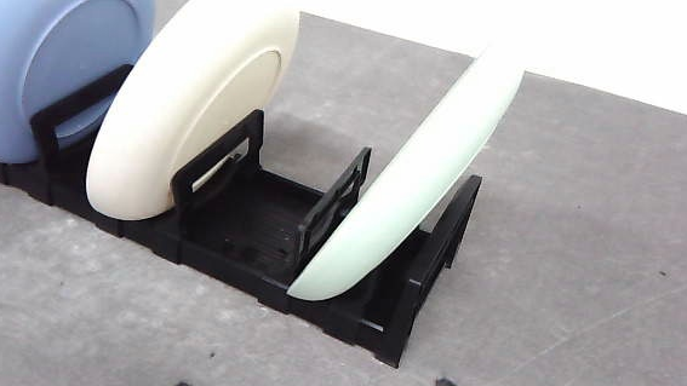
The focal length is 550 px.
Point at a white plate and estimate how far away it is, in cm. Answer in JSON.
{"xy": [436, 155], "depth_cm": 24.1}
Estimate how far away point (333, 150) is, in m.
0.520
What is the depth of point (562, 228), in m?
0.459
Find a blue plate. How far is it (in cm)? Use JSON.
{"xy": [24, 42], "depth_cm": 34.0}
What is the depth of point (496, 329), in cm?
37.9
